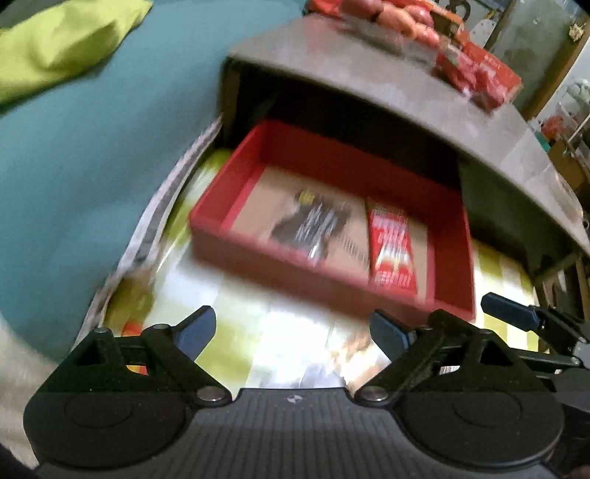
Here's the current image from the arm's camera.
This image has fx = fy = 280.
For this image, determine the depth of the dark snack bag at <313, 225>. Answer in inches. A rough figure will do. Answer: It's roughly 12 in from the lens.
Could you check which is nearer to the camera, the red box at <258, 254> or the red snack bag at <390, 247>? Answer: Pretty sure it's the red box.
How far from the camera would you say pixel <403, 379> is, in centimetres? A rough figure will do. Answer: It's about 7 cm away.
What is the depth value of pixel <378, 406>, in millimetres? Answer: About 56 mm from the camera.
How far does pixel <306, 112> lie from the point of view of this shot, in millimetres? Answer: About 306 mm.
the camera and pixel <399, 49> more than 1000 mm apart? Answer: no
